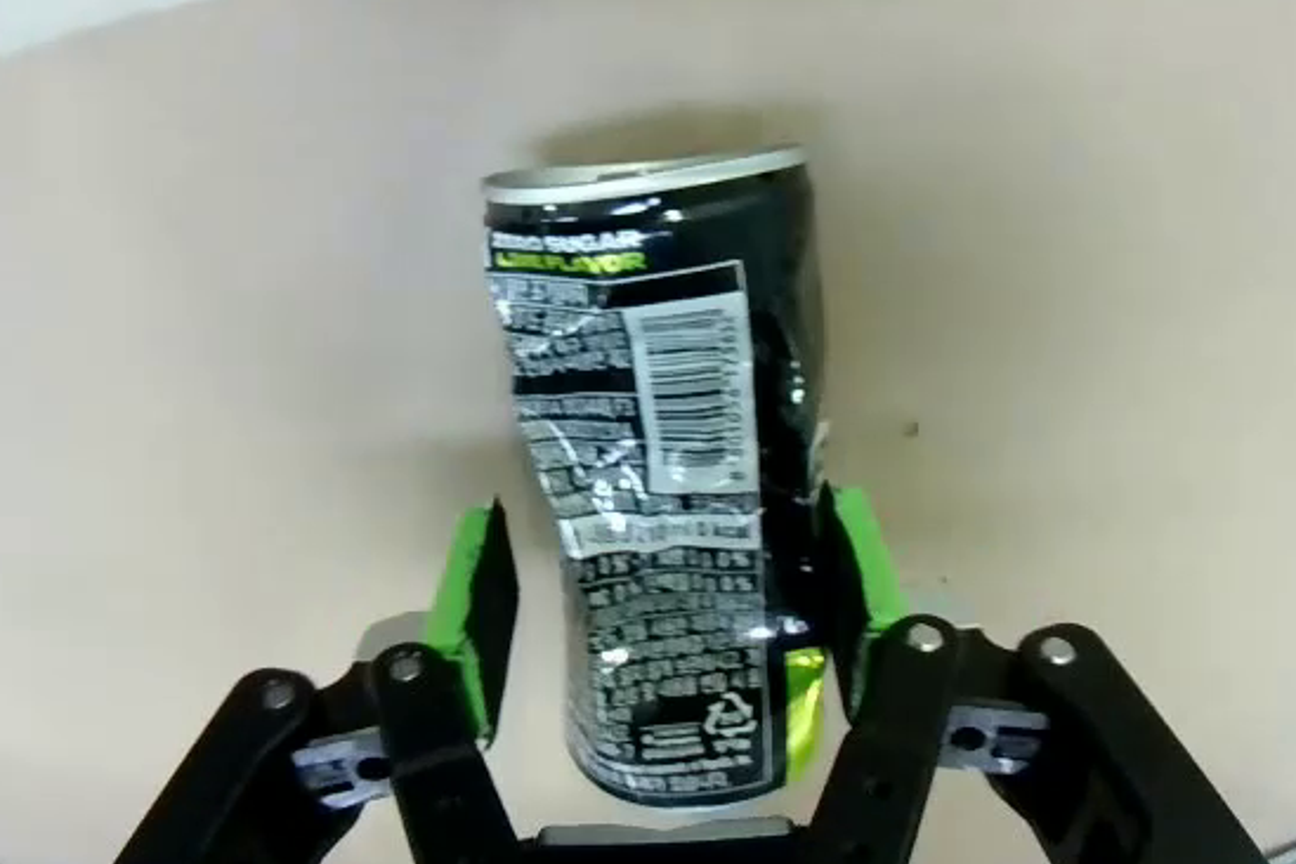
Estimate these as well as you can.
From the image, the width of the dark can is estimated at 4.3cm.
